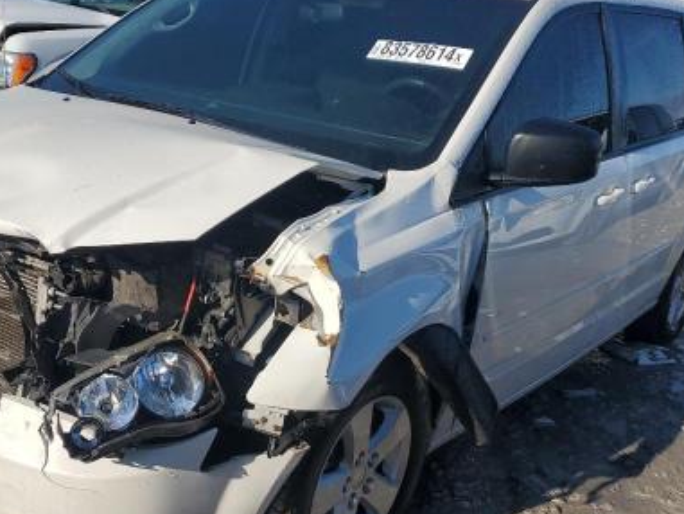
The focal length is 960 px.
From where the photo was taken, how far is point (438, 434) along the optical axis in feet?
10.9

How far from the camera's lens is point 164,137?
9.53ft

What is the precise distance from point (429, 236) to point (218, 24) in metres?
1.51

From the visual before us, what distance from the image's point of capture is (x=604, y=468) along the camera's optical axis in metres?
4.23

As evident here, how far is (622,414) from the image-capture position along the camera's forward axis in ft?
15.8

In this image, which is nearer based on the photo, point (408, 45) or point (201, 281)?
point (201, 281)

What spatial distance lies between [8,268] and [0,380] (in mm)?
296

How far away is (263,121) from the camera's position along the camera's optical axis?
3.30 metres

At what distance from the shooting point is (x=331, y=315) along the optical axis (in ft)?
7.84

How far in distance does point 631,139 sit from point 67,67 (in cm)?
241

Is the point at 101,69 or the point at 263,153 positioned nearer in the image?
the point at 263,153

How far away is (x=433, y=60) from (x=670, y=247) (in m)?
2.39

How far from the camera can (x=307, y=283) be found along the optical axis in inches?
93.9

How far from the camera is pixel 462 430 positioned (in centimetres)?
350

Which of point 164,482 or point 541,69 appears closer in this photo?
point 164,482

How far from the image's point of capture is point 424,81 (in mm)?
3319

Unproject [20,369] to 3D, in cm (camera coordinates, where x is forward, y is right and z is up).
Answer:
(247, -85, -30)

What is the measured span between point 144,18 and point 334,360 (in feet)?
7.35

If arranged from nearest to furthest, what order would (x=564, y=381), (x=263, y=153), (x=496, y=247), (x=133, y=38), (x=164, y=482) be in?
(x=164, y=482), (x=263, y=153), (x=496, y=247), (x=133, y=38), (x=564, y=381)

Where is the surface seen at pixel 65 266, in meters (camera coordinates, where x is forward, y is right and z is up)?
(2.51, -0.74, -0.03)

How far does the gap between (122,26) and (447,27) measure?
1476mm

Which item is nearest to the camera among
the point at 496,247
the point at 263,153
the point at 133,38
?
the point at 263,153

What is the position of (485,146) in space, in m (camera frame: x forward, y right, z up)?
(3.19, 0.46, 0.36)
